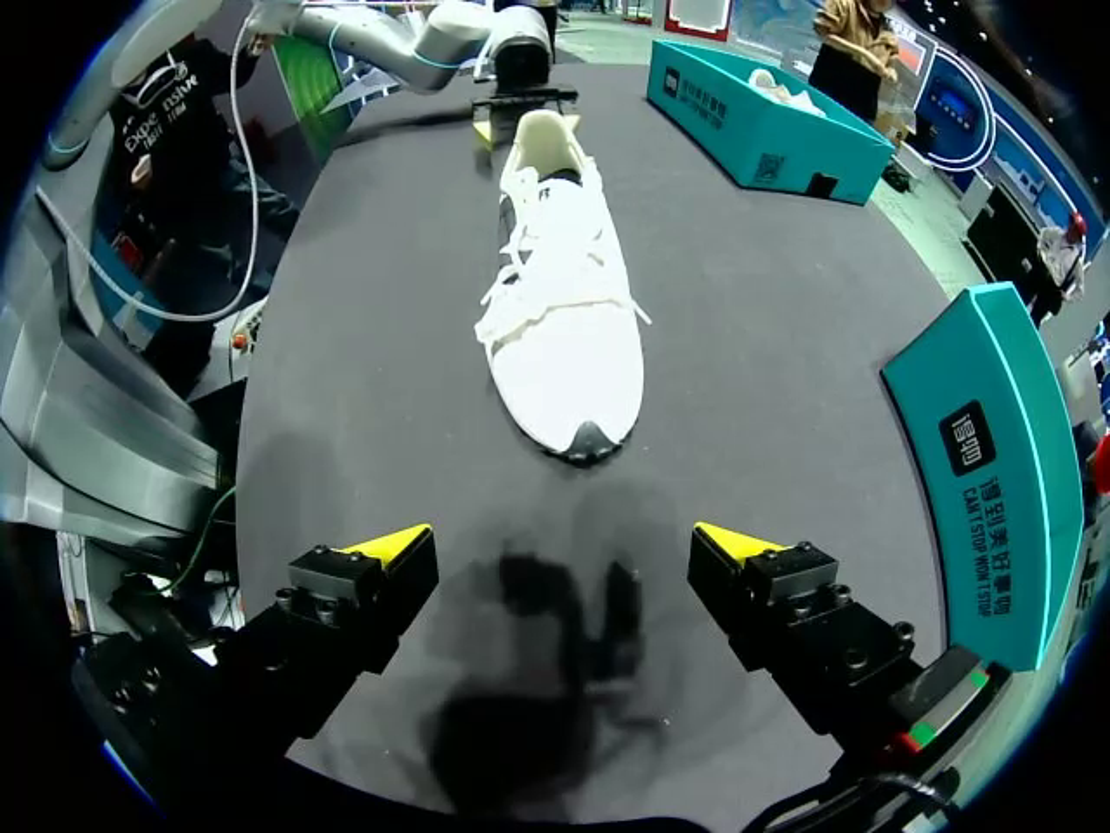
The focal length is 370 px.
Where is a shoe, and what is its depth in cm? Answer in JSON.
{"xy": [557, 330], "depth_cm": 21.1}
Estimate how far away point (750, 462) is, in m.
0.241
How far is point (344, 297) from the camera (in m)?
0.314
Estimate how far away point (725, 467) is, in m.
0.240
